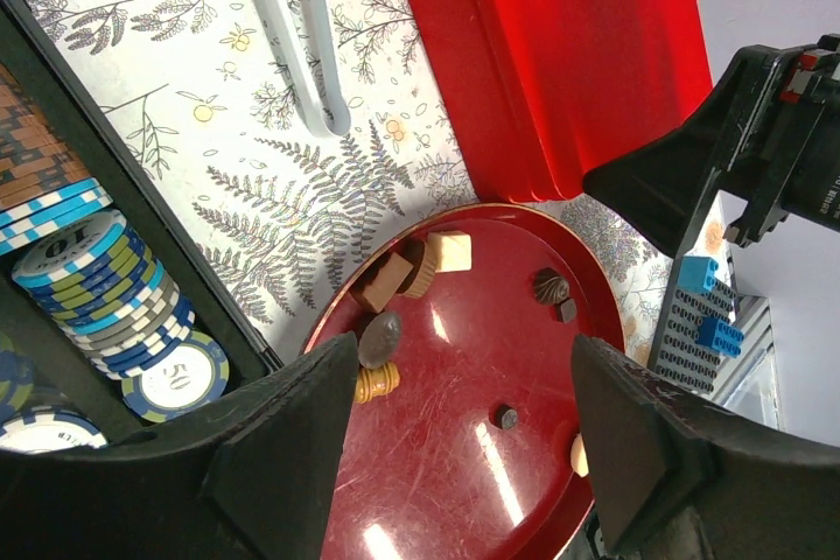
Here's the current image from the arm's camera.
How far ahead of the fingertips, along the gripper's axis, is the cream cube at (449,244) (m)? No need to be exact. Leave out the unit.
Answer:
0.15
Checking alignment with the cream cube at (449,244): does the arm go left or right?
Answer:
left
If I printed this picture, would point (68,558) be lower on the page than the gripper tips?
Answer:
yes
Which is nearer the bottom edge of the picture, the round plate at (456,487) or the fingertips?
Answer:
the round plate at (456,487)
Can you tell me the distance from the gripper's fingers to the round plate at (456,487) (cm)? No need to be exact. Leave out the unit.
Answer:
25
